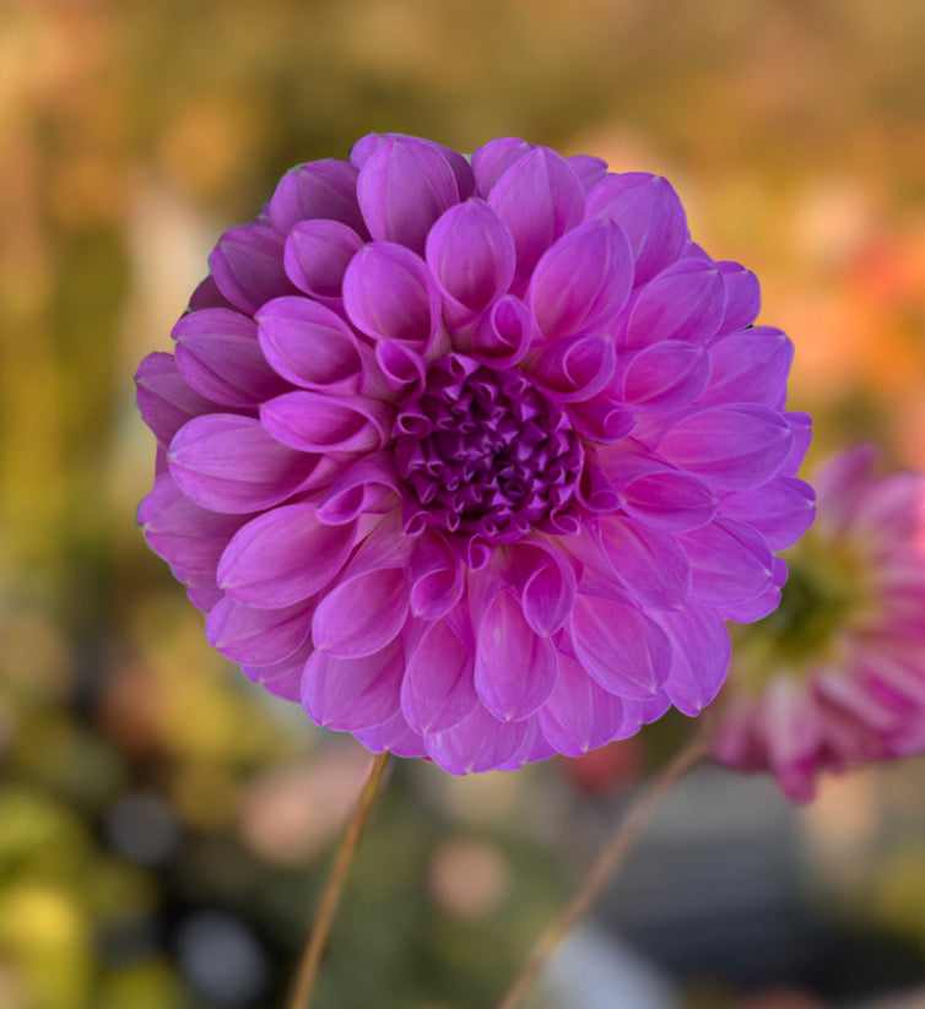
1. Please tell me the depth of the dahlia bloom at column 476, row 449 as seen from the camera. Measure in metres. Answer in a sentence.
From where the picture was taken, the dahlia bloom at column 476, row 449 is about 0.212 metres away.
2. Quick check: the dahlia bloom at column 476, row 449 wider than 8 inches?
no
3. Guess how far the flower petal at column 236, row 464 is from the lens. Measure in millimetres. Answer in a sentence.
Along the camera's viewing axis, the flower petal at column 236, row 464 is 207 millimetres out.
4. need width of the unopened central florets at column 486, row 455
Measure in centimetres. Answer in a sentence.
The unopened central florets at column 486, row 455 has a width of 2.7 centimetres.
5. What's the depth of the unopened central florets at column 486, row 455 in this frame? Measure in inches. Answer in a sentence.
The unopened central florets at column 486, row 455 is at a depth of 8.4 inches.
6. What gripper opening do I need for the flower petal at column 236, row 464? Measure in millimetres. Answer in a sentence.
To grasp the flower petal at column 236, row 464, the gripper must open about 13 millimetres.
